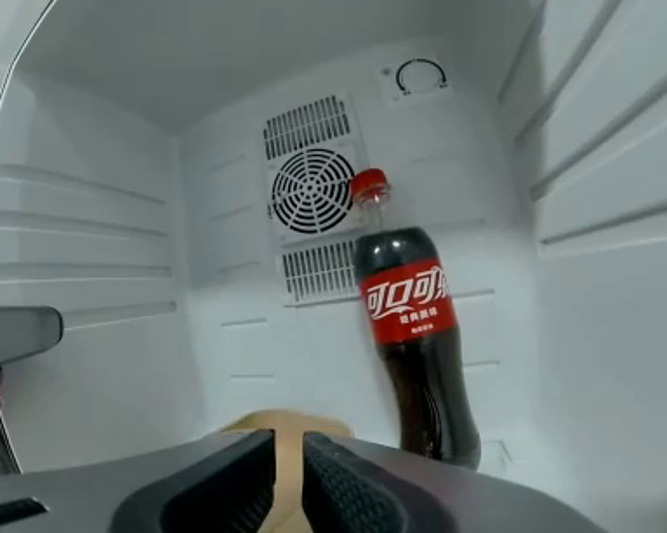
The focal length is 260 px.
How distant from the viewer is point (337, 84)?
294 millimetres

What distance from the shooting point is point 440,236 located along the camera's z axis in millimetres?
264

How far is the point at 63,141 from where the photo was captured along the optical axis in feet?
0.587

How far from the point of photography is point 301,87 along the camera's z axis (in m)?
0.304

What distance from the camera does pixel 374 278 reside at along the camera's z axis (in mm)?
225

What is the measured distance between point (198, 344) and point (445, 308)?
318 mm

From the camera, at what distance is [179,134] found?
13.66 inches

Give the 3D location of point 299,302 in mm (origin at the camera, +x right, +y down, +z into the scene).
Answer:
(-38, 42, 297)

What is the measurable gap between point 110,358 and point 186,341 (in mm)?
121

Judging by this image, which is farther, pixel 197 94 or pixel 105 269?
pixel 197 94

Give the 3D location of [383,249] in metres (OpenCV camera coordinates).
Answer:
(0.042, -0.015, 0.225)

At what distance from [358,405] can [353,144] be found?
29.1 centimetres

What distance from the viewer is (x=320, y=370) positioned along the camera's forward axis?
289 millimetres

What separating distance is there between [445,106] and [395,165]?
0.090 m

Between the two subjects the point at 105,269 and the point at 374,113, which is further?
the point at 374,113

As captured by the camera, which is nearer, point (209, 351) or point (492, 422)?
point (492, 422)

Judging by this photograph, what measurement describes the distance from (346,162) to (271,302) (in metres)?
0.181

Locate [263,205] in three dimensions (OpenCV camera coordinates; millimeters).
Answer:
(-84, -75, 312)

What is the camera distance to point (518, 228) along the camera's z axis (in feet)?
0.806

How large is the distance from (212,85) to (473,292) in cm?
38.9

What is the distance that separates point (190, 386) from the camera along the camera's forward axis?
0.996 feet
